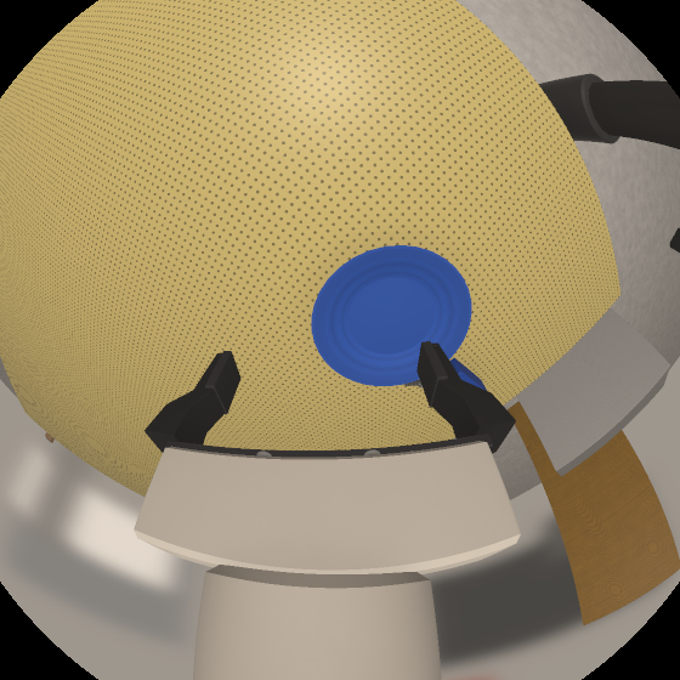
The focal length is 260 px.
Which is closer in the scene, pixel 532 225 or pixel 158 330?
pixel 532 225

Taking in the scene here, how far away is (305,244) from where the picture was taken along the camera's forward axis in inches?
8.97

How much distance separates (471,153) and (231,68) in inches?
9.07

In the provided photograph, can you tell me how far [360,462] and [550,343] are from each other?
0.391m

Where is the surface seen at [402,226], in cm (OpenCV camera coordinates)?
(5.7, -10.4, 21.8)

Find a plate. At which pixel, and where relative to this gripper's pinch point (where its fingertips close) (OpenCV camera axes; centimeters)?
[390, 313], offset (6.0, -3.8, 13.7)

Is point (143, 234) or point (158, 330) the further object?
point (158, 330)

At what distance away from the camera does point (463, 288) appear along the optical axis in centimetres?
23.3

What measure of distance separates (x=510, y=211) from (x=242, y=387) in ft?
1.276

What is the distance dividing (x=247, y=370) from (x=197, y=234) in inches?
6.99

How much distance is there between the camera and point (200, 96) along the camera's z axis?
0.438 ft

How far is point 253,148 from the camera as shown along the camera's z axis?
0.172m

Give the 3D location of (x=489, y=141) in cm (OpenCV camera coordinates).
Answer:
(13.9, -18.5, 16.3)

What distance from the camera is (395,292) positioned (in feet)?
0.831

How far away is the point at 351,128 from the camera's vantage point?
0.166 m

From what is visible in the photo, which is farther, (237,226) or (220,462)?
(237,226)

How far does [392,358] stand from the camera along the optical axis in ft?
0.986

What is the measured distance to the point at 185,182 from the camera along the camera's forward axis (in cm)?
18.3
